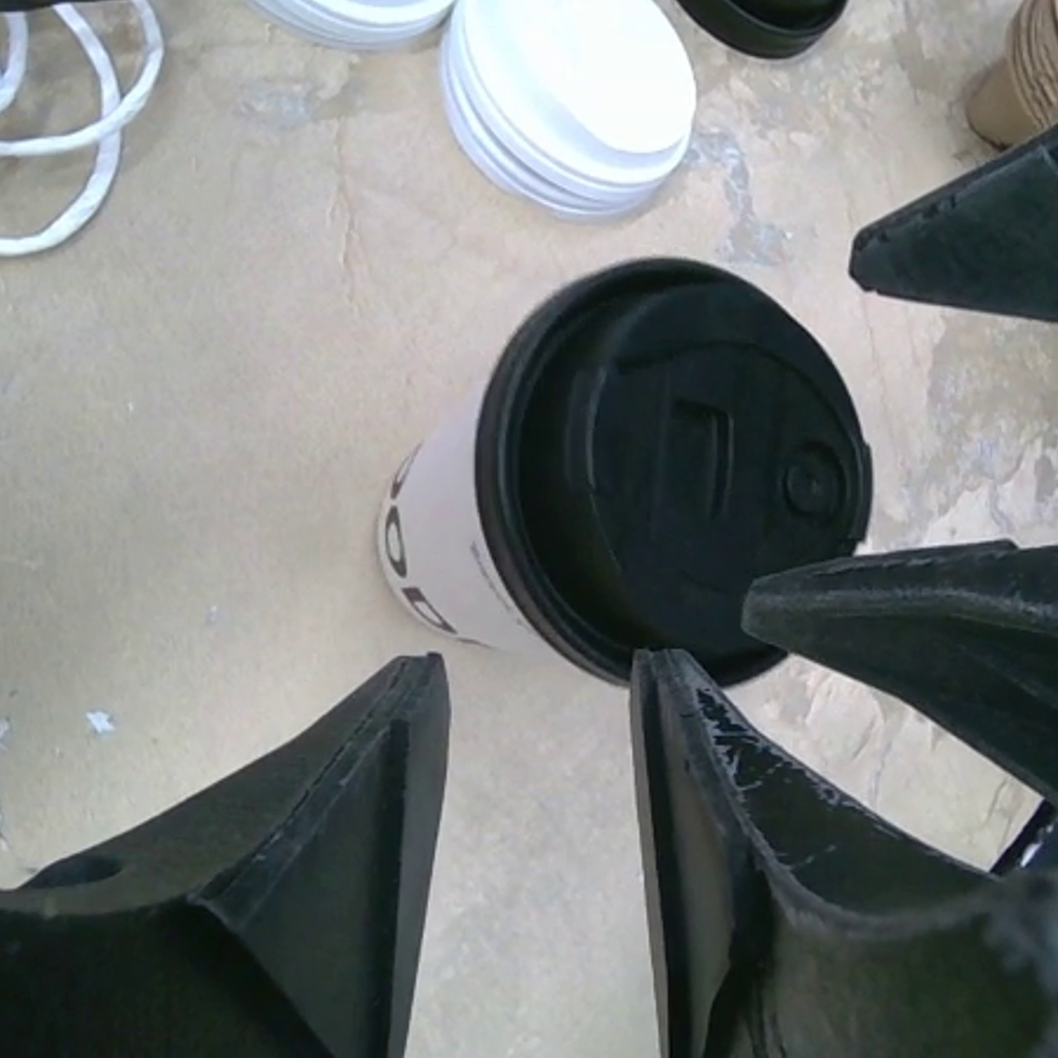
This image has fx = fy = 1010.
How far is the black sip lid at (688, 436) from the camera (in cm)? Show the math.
Real size ≈ 8.0 cm
Opposite edges: (552, 641), (777, 303)
Apparent size = sqrt((777 - 552)^2 + (641 - 303)^2) = 406 px
Depth = focal length * real size / apparent size = 1010 * 8.0 / 406 = 19.9 cm
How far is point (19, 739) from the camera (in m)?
0.242
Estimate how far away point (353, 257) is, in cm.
30.4
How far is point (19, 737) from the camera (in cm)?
24.2
